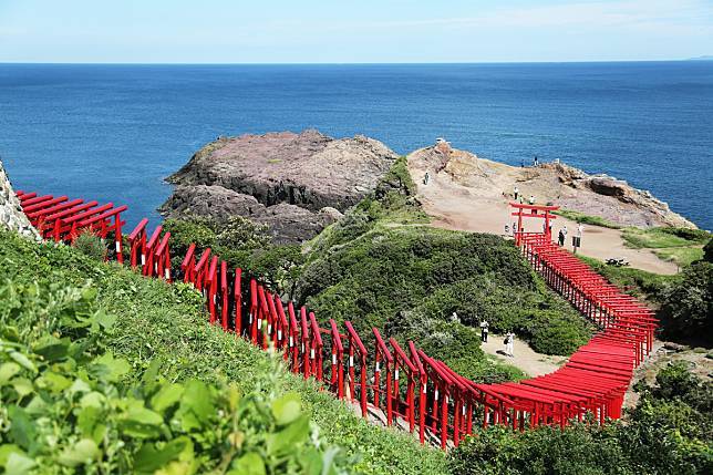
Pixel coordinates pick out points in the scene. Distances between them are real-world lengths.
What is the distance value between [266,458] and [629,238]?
31.9 metres

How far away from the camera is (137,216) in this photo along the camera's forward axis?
5391 centimetres

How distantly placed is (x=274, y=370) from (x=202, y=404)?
375 mm

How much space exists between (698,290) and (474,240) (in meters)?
8.00

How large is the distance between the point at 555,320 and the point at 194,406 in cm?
2069

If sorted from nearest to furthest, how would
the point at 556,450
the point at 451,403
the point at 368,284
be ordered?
the point at 556,450 → the point at 451,403 → the point at 368,284

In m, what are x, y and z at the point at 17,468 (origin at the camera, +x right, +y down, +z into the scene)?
(-1.33, 0.91, 3.13)

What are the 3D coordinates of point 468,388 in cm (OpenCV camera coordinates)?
(219, 294, 1555)

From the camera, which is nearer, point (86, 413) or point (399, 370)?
point (86, 413)

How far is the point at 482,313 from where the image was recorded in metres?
23.8

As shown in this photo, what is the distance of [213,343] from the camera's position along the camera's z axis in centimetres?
1184

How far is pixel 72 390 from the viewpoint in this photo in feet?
12.1

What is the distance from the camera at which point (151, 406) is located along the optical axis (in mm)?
3854

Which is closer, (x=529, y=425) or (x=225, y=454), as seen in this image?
(x=225, y=454)

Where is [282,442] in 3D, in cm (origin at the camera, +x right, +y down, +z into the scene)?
(-31, 87, 340)

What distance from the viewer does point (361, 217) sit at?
36.6m

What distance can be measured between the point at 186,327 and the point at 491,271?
16.6m

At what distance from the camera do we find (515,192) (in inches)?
1747

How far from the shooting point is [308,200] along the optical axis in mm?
48969

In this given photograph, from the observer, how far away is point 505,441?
488 inches

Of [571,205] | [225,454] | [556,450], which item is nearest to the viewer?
[225,454]

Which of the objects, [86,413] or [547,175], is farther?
[547,175]

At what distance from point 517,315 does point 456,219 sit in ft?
40.9
